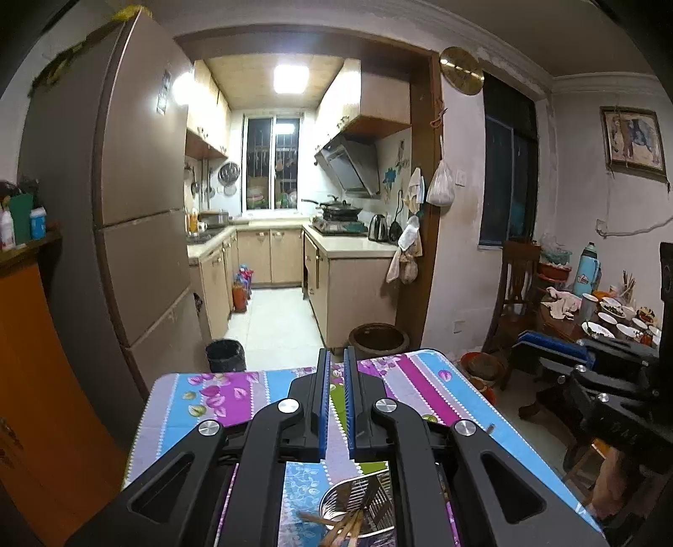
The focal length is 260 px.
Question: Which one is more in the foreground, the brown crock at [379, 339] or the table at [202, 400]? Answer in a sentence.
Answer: That's the table.

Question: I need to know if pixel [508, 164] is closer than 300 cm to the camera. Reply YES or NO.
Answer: YES

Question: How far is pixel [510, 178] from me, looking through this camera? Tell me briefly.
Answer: Maybe 147 cm.

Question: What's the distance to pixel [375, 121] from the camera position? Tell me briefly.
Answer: Depth: 142 cm.

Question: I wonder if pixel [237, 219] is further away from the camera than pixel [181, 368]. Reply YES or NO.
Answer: YES

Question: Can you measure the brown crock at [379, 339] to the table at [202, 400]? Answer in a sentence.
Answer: I get 136 cm.

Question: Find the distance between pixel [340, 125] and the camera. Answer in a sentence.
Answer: It's about 167 cm away.

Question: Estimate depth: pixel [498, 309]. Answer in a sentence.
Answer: That's 166 cm.

